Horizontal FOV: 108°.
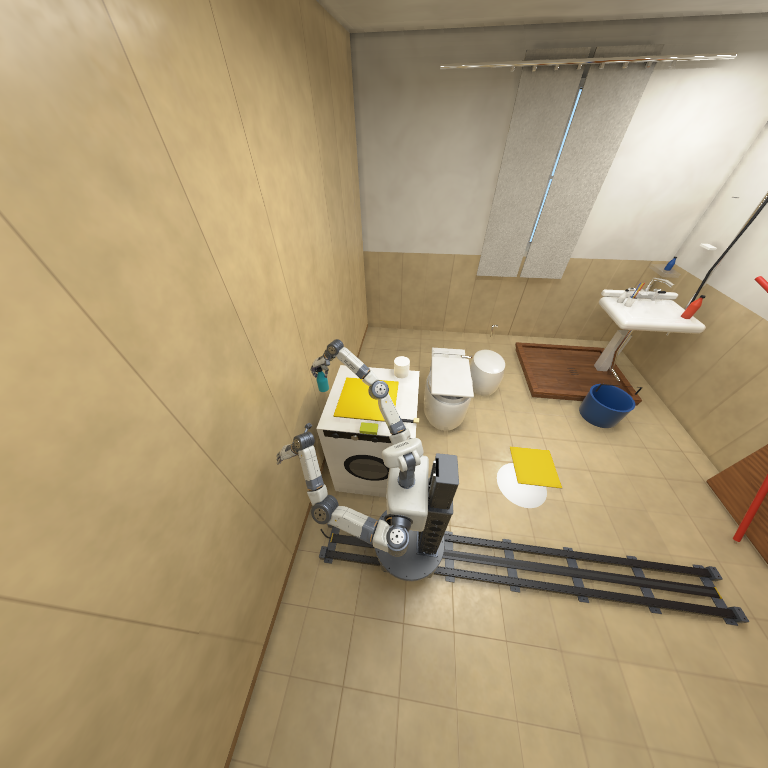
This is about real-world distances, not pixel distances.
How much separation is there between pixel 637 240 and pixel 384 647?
4208 mm

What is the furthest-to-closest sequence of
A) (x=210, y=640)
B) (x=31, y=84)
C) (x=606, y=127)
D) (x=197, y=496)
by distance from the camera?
(x=606, y=127) → (x=210, y=640) → (x=197, y=496) → (x=31, y=84)

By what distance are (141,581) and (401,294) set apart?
11.327 ft

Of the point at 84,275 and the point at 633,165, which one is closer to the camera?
the point at 84,275

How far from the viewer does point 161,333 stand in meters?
0.78

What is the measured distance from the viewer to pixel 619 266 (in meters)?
3.06

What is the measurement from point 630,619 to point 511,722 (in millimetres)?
936

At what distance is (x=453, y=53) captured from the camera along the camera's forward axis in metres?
2.17

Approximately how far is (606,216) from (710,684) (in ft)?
11.70

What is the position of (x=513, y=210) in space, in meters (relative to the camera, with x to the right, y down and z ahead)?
(1.296, -1.736, 2.753)

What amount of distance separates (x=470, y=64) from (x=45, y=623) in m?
3.60

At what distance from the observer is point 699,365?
257.0cm

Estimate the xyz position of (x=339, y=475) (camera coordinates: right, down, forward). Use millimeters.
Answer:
(-333, 684, 2058)

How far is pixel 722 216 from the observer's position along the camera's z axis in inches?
97.50

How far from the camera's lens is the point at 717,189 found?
2516 millimetres

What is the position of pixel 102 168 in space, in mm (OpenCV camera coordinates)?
(-621, -475, 607)

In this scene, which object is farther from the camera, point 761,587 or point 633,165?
point 633,165

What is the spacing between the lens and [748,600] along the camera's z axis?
172.2 centimetres

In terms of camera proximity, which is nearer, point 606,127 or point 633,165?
point 606,127

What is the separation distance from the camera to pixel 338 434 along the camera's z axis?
65.89 inches

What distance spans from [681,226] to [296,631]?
475.6 cm

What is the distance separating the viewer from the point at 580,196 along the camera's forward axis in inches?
102.70

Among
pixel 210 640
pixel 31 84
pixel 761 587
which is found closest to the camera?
pixel 31 84
